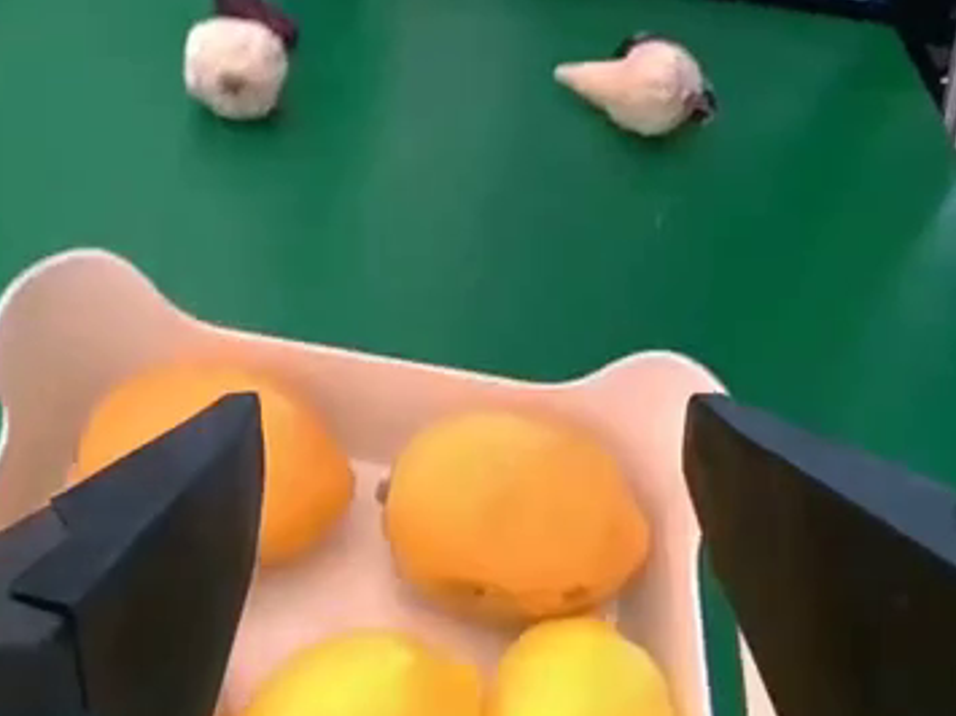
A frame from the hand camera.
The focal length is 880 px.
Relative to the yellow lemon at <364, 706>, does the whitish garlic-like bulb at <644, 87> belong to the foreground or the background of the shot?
The background
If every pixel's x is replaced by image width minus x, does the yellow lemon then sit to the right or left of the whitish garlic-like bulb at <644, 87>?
Right
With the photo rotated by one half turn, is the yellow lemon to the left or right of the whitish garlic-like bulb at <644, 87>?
Right
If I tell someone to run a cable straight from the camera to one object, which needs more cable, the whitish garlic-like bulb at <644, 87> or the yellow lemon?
The whitish garlic-like bulb
